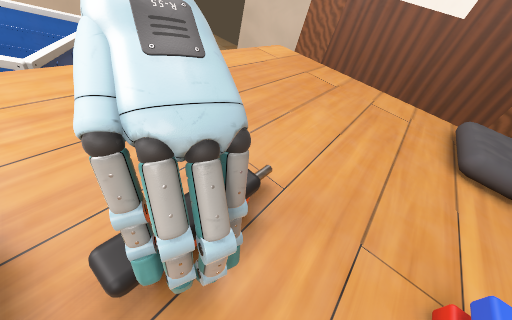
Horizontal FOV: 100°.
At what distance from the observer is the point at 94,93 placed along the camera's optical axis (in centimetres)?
10.3

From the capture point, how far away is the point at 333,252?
27.7 centimetres

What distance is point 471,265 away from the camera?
1.033 feet

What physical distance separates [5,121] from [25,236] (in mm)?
210

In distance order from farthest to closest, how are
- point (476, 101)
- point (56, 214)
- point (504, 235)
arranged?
point (476, 101)
point (504, 235)
point (56, 214)

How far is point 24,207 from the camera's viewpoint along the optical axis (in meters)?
0.23

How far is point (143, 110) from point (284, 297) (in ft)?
0.73

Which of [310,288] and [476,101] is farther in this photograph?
[476,101]

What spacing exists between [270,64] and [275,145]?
479 mm

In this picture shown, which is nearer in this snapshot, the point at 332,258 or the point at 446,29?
the point at 332,258

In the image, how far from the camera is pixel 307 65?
34.66 inches

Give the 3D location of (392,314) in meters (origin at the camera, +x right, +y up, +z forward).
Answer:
(0.151, -0.171, 0.238)

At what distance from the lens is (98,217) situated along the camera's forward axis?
0.788ft

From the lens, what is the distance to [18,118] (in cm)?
31.8

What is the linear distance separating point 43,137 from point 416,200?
613 mm

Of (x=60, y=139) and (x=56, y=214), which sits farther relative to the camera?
(x=60, y=139)

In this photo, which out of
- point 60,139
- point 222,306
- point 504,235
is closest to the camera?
point 222,306

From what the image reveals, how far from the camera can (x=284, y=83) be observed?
0.67m

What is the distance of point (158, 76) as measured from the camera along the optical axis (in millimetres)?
110

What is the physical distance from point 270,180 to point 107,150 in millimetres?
263

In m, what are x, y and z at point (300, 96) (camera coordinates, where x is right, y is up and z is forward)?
(0.130, 0.185, 0.627)

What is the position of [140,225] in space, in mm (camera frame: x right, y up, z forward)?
(-67, -38, 124)

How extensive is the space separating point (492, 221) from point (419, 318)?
314mm
